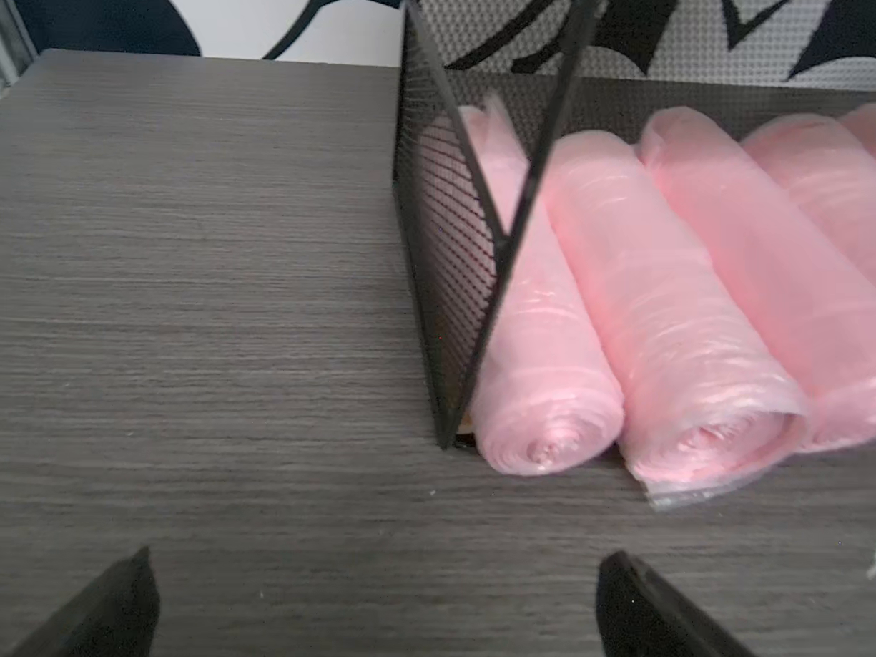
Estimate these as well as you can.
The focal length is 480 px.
**Question:** Relative to the gripper, how far over to the left or right is the pink roll located at [843, 341]?
A) left by 14.9 centimeters
B) right by 14.9 centimeters
**Answer:** B) right by 14.9 centimeters

**Question:** Teleop check — nudging the hand 3 centimeters forward, would it still be short of the pink roll located at [843, 341]?
A) No
B) Yes
**Answer:** B) Yes

